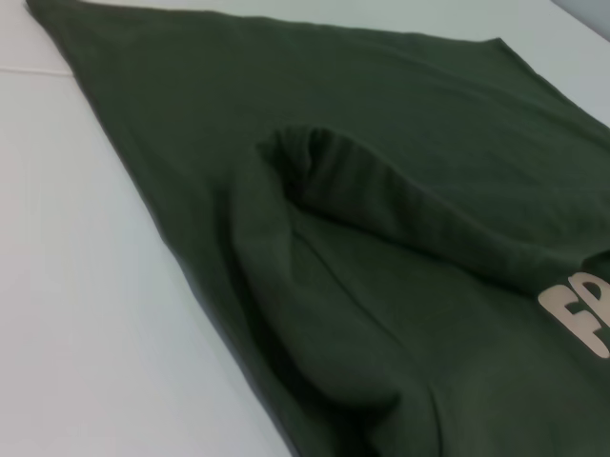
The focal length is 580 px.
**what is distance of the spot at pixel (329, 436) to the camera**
22.4 centimetres

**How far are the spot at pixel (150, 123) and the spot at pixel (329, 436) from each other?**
19.8 centimetres

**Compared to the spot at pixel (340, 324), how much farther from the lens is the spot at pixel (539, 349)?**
4.1 centimetres

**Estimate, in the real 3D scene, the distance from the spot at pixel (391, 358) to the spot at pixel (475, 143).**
26.7 centimetres

